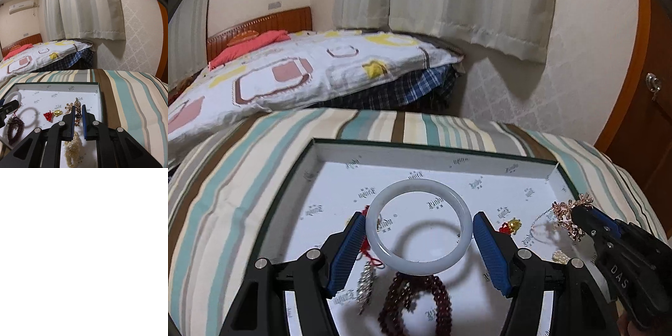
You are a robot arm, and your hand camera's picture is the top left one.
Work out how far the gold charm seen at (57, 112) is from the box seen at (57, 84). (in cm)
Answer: 8.8 cm or so.
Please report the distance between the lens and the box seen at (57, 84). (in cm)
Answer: About 22.2 cm from the camera.
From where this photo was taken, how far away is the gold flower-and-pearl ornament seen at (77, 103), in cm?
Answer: 13.7 cm.
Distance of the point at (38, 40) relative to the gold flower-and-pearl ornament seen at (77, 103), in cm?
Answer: Around 277.9 cm, point to point.
